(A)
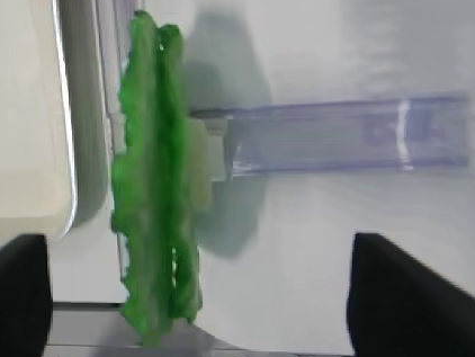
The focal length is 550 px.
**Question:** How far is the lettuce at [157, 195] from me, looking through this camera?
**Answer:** Roughly 6.6in.

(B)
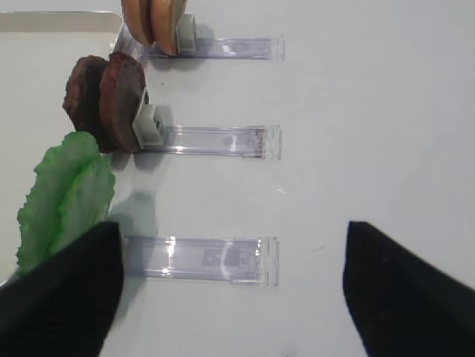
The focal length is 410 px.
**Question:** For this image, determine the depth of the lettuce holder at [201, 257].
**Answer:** Roughly 13.6in.

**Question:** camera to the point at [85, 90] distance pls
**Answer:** Roughly 13.8in.

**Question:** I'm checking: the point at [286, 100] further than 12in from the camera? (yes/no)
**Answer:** Yes.

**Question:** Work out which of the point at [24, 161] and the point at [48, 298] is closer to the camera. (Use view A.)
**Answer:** The point at [48, 298].

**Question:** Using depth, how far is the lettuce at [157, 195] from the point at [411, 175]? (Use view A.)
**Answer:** Roughly 5.9in.

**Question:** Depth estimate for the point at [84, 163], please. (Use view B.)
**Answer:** Roughly 11.4in.

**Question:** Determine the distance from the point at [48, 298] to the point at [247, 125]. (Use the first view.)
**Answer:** Roughly 6.6in.

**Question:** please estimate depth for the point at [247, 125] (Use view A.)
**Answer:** Roughly 10.7in.

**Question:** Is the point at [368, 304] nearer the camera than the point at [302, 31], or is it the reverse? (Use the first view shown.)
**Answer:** The point at [368, 304].

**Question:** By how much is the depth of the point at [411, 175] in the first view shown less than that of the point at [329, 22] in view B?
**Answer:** 9.6in.

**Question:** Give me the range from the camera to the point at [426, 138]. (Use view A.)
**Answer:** Roughly 10.5in.

